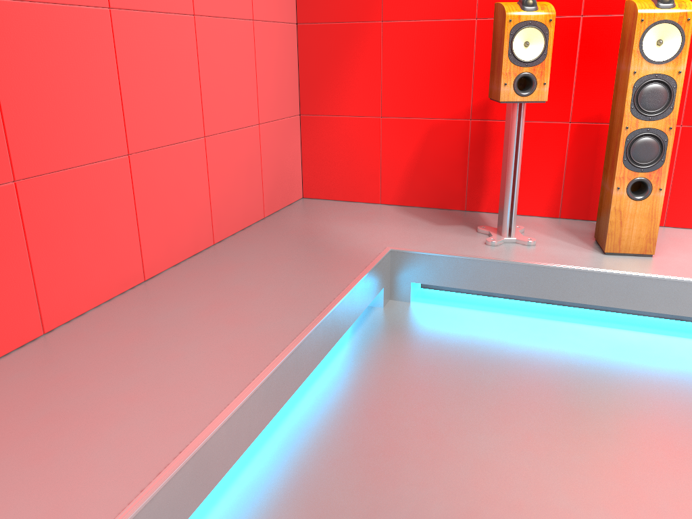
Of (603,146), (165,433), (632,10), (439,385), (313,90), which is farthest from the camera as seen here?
(313,90)

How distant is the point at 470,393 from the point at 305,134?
80.4 inches

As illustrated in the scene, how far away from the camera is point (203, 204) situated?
2.69 meters

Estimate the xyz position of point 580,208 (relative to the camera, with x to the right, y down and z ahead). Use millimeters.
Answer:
(1226, -267, 3137)

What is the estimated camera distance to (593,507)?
1526 mm

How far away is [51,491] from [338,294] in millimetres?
1195

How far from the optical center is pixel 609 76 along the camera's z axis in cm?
290

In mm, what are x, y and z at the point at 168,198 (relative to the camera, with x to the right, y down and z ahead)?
(-727, -251, 2456)

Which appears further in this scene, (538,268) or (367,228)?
(367,228)

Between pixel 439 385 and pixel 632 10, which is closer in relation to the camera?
pixel 439 385

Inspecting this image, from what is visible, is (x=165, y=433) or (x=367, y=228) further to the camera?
(x=367, y=228)

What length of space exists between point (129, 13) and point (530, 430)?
1957 millimetres

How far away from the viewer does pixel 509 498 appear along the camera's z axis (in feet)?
5.12

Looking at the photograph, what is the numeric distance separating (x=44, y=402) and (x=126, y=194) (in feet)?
2.97

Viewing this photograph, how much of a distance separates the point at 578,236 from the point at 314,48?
176 centimetres

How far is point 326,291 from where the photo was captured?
88.8 inches

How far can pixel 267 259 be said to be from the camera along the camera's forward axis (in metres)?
2.61

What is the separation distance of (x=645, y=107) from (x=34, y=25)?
7.25ft

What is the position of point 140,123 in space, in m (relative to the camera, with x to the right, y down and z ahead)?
(-0.77, -0.51, 2.25)

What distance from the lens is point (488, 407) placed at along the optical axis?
196 cm

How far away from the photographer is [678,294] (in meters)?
2.35

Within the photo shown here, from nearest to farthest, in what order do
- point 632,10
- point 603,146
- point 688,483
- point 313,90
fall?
point 688,483 < point 632,10 < point 603,146 < point 313,90

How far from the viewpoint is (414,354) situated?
7.56 ft
